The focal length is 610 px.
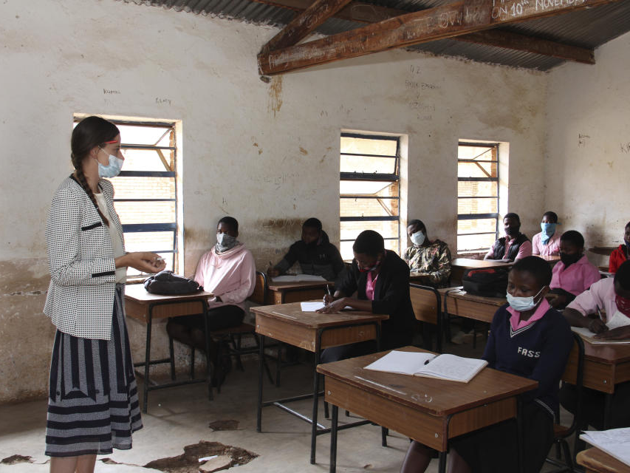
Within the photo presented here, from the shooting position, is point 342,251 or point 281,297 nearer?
point 281,297

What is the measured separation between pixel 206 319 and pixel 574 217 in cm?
530

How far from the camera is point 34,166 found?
4.63m

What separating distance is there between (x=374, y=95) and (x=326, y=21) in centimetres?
97

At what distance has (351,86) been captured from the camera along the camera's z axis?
6.26 metres

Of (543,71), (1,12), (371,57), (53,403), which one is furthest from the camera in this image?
(543,71)

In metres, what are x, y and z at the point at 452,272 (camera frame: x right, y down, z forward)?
(1.48, 0.39, 6.60)

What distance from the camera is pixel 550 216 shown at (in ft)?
25.1

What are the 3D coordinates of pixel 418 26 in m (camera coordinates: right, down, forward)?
(0.72, -1.45, 4.24)

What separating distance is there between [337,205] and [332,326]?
2.86 meters

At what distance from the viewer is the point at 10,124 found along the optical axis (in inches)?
178

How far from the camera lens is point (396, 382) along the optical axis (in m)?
2.39

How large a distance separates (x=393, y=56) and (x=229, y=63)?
1954 mm

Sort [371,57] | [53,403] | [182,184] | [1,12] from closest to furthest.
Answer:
[53,403]
[1,12]
[182,184]
[371,57]

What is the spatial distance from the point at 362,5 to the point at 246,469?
413 cm

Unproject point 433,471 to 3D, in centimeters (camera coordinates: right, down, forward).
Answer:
(65, 127, 332)

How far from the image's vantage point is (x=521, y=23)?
6446 millimetres

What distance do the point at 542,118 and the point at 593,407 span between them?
5.74m

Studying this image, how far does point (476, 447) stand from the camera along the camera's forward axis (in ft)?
8.21

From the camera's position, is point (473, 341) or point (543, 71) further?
point (543, 71)

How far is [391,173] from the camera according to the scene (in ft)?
22.4

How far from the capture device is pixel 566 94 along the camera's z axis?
308 inches
